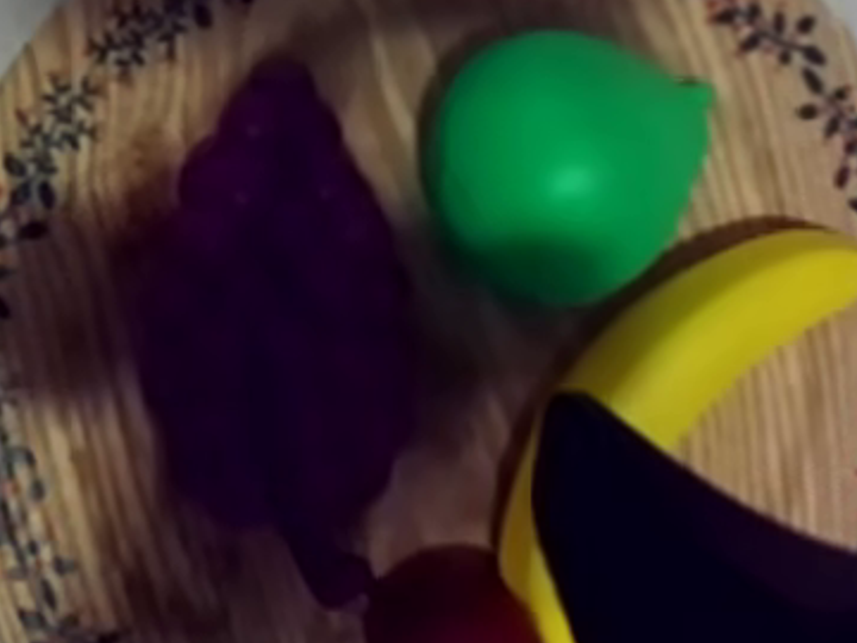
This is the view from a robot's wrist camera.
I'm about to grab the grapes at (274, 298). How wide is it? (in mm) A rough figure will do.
Something like 63 mm.
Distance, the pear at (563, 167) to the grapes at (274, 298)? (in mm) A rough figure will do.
Roughly 68 mm.
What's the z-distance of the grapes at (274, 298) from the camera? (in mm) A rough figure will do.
200 mm or so.
